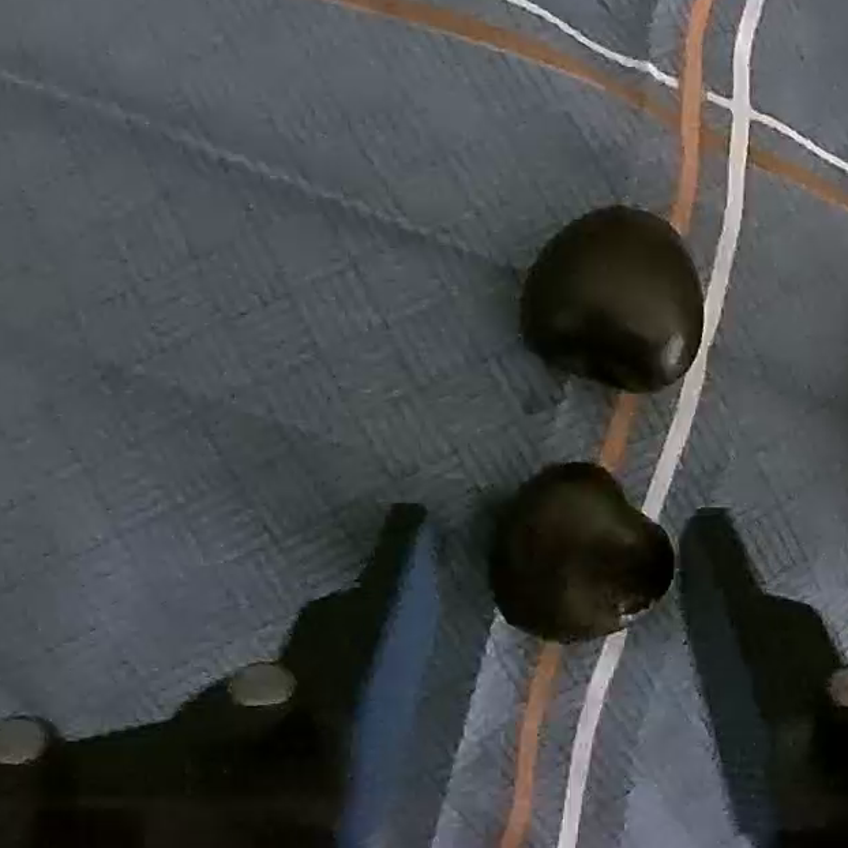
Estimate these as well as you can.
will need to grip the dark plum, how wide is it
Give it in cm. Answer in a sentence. The dark plum has a width of 2.4 cm.
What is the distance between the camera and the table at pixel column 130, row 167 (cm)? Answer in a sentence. In camera coordinates, the table has a depth of 11.6 cm.
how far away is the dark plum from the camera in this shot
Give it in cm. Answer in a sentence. From the viewpoint of this photo, the dark plum is 11.1 cm away.
